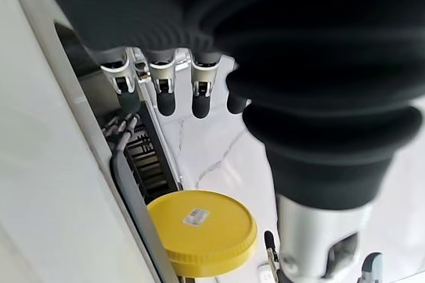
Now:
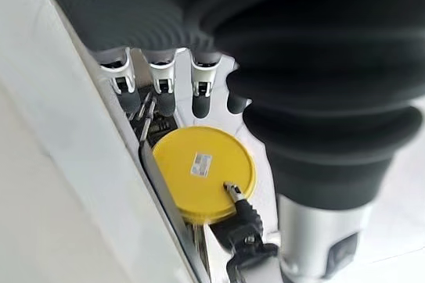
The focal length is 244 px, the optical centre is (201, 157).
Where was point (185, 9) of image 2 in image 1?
on the gripper
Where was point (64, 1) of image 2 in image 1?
on the gripper
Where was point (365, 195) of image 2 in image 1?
on the gripper
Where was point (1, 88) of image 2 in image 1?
out of view
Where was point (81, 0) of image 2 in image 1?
on the gripper
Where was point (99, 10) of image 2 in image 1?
on the gripper
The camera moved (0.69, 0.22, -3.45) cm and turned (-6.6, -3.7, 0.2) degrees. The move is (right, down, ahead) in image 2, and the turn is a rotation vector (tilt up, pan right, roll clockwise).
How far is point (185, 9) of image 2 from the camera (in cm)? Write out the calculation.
Match in image 1: it moves with the camera, so can't triangulate
Estimated depth ≈ 6.3 cm
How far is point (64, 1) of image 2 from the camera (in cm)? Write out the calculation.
Match in image 1: it moves with the camera, so can't triangulate
Estimated depth ≈ 6.8 cm
